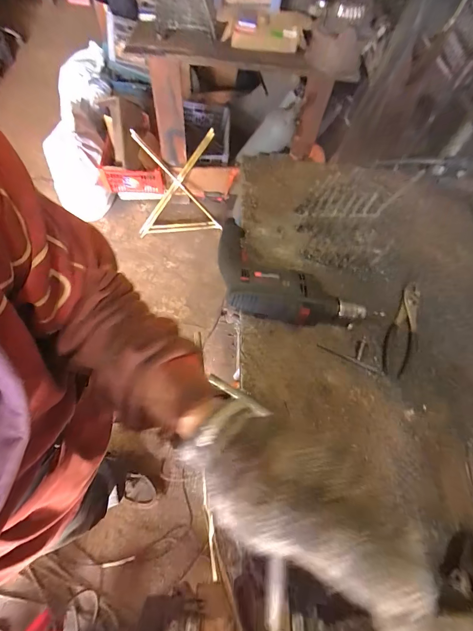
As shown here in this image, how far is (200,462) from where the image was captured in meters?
1.187

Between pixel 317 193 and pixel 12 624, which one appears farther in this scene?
pixel 12 624

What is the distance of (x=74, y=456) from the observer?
37.2cm

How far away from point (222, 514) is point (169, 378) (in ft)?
0.338

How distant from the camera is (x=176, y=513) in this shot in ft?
3.660

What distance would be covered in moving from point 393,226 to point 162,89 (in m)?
1.096

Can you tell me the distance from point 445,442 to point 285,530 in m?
0.464

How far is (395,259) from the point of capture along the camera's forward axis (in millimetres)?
597

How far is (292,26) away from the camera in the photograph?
0.984 meters

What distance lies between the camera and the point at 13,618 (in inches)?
37.89

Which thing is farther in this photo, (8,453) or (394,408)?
(394,408)

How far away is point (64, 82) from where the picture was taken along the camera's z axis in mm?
1207

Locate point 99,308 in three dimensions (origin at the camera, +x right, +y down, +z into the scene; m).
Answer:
(-0.134, -0.008, 0.276)

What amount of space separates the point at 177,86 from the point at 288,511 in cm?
137.3

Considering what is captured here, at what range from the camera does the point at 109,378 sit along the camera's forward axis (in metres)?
0.254

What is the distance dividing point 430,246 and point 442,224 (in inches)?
2.40

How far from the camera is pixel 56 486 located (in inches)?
14.11

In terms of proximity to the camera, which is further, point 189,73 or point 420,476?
point 189,73

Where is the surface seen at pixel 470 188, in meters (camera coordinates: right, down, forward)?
(0.503, -0.278, 0.632)

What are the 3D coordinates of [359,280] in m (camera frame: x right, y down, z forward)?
(0.234, -0.070, 0.564)

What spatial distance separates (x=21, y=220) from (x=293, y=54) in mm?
1296

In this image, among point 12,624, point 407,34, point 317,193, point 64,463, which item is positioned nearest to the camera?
point 64,463

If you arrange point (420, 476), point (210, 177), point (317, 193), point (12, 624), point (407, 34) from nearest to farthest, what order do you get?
1. point (420, 476)
2. point (317, 193)
3. point (407, 34)
4. point (12, 624)
5. point (210, 177)
